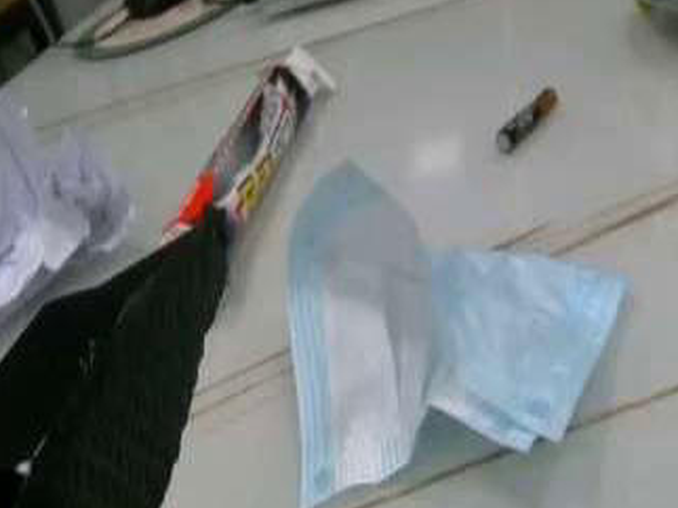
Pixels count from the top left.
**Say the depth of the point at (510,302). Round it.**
The point at (510,302) sits about 0.25 m away.

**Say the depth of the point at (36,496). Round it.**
The point at (36,496) sits about 0.08 m away.

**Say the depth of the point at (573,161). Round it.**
The point at (573,161) sits about 0.32 m away.

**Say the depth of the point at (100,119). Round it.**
The point at (100,119) sits about 0.58 m away.

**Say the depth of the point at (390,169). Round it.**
The point at (390,169) sits about 0.37 m away.

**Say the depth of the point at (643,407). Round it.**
The point at (643,407) sits about 0.21 m away.

